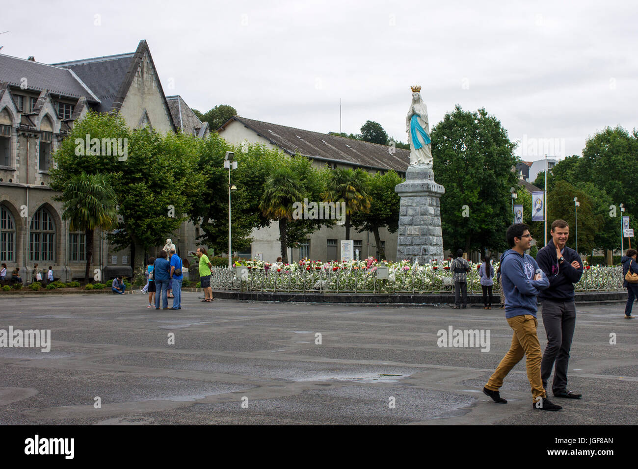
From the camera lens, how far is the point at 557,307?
25.7 feet

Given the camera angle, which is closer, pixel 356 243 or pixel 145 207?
pixel 145 207

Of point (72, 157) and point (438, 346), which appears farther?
point (72, 157)

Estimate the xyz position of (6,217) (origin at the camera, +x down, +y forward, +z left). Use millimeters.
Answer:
(-1128, 45250, 20807)

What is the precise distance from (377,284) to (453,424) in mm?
17855

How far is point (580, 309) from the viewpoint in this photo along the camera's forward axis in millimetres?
22359

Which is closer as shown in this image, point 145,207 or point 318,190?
point 145,207

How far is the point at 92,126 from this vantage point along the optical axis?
4488cm

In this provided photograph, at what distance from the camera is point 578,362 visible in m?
10.4

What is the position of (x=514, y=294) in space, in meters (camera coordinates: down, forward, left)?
(0.65, 7.40, -2.13)

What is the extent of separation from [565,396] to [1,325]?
43.6 feet

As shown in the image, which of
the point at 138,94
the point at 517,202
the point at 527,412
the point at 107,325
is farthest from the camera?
the point at 517,202

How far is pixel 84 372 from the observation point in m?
9.38

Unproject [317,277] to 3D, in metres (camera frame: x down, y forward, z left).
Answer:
(1.60, 25.03, 0.05)

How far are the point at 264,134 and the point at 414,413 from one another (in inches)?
2333

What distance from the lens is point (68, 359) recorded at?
10.6m

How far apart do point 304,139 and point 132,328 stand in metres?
56.9

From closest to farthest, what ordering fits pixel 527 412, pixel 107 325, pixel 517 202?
pixel 527 412
pixel 107 325
pixel 517 202

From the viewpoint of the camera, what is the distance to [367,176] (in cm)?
6275

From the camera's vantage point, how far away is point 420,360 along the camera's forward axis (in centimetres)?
1055

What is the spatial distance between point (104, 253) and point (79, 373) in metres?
44.4

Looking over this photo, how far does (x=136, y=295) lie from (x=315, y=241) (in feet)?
110

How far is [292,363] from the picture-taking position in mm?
10305
